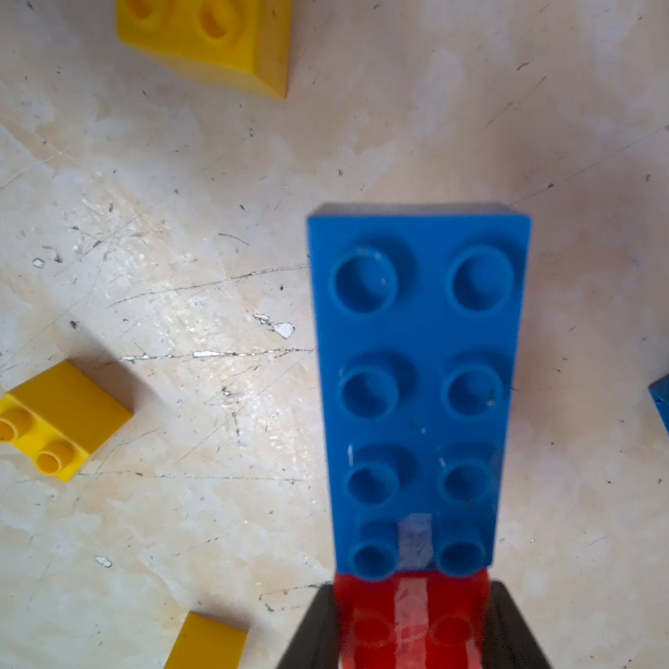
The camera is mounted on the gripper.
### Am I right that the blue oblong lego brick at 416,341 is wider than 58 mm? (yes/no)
No.

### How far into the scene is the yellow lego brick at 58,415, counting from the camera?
~148 mm.

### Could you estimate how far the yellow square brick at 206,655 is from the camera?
~202 mm.

